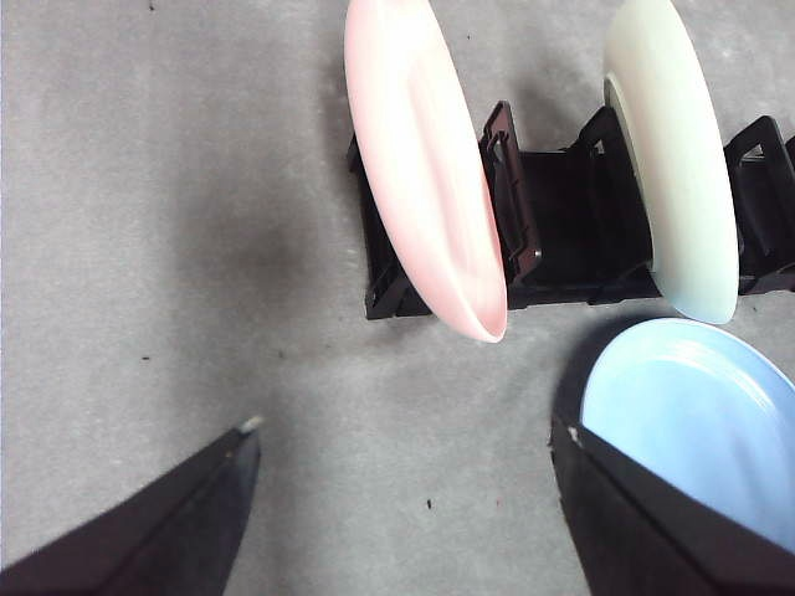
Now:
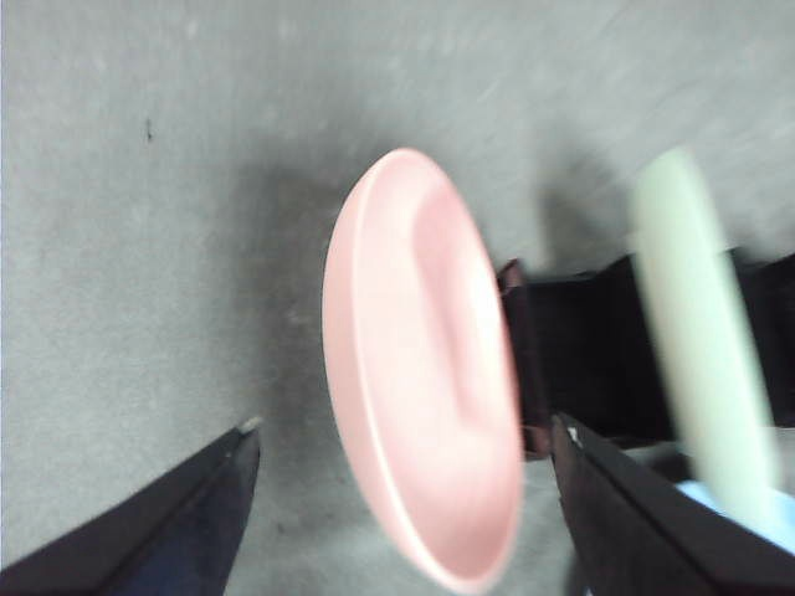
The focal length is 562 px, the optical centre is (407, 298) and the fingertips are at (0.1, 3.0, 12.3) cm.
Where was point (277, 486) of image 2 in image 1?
[277, 318]
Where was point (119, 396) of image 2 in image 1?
[122, 230]
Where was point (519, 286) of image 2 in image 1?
[508, 132]
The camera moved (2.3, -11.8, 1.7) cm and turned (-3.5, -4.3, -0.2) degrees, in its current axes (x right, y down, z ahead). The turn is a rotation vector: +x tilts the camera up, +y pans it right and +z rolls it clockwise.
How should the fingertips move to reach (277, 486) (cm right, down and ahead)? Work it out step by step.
Same point in image 1: (277, 318)
Lens distortion: small
Without the rotation = (277, 318) rotated by (3.5, 4.3, 0.2) degrees = (321, 283)
Disparity in y = 283 − 486 = -203 px
Pixels from centre = 283 − 298 = -15 px
Depth = (focal length × move down − pixels from centre × move ahead) / disparity = (562 × (-11.8) − (-15) × 1.7) / (-203) = (-6631.6 − (-25.5)) / (-203) = -6606.1 / (-203) = 32.5 cm
Right of the camera = (x − centre x) × depth / focal length = (277 − 407) × 32.5 / 562 = -7.5 cm
Down from the camera = (y − centre y) × depth / focal length = (486 − 298) × 32.5 / 562 = 10.9 cm
Offset = (right, down, depth) − fingertips = (-7.5, 10.9, 32.5) − (0.1, 3.0, 12.3) = (-7.6, 7.9, 20.2) cm
Between the fingers? no
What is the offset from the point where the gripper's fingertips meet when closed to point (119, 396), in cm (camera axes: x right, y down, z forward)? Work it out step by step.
Same point in image 1: (122, 230)
Lens distortion: small
Without the rotation = (122, 230) rotated by (3.5, 4.3, 0.2) degrees = (171, 197)
Disparity in y = 197 − 396 = -199 px
Pixels from centre = 197 − 298 = -101 px
Depth = (focal length × move down − pixels from centre × move ahead) / disparity = (562 × (-11.8) − (-101) × 1.7) / (-199) = (-6631.6 − (-171.7)) / (-199) = -6459.9 / (-199) = 32.5 cm
Right of the camera ≈ -16.5 cm
Down from the camera ≈ 5.6 cm
Offset = (right, down, depth) − fingertips = (-16.5, 5.6, 32.5) − (0.1, 3.0, 12.3) = (-16.6, 2.6, 20.2) cm
Between the fingers? no
